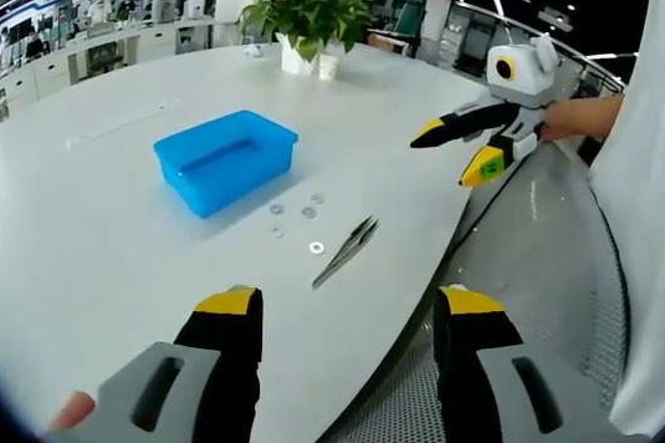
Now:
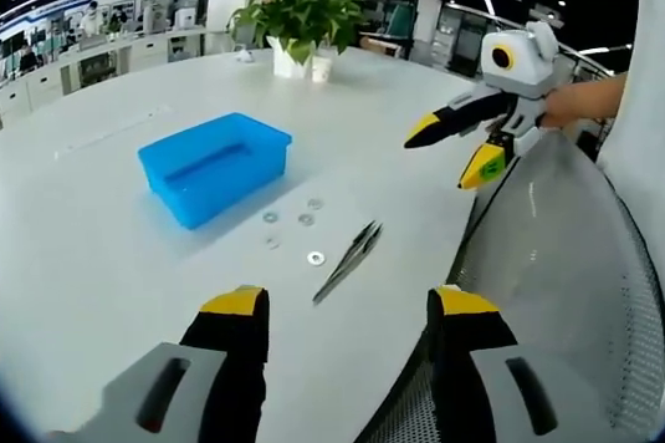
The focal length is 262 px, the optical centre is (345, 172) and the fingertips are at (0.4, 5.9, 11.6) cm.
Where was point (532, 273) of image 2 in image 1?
[520, 271]
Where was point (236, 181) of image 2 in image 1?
[246, 175]
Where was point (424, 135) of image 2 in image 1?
[429, 136]
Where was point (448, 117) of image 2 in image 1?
[452, 122]
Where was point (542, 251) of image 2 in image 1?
[530, 252]
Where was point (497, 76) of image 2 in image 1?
[501, 86]
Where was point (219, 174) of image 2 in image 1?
[230, 169]
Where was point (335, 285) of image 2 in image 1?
[332, 272]
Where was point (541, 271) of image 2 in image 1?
[528, 270]
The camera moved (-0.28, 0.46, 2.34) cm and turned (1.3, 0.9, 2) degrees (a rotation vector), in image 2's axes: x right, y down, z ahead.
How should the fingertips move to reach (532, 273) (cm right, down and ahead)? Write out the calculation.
Match in image 1: (520, 271)
Lens distortion: too large to triangulate
Depth by eye ≈ 17.6 cm
Right of the camera ≈ 16.6 cm
Down from the camera ≈ 8.9 cm
From the fingertips = (right, down, depth) - fingertips = (16.6, 8.9, 17.6) - (0.4, 5.9, 11.6) = (16.2, 3.0, 6.0) cm
If I closed now, would that point be between the fingertips? no
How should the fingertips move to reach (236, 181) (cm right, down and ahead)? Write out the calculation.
Match in image 1: (246, 175)
Lens distortion: small
Without the rotation = (246, 175) rotated by (-1.3, -0.9, -2) degrees = (241, 185)
Disparity in x = 241 - 236 = 5 px, too small to triangulate
Depth by eye ≈ 26.6 cm
Right of the camera ≈ -11.7 cm
Down from the camera ≈ 0.9 cm
From the fingertips = (right, down, depth) - fingertips = (-11.7, 0.9, 26.6) - (0.4, 5.9, 11.6) = (-12.1, -5.0, 15.0) cm
If I closed now, would that point be between the fingertips? no
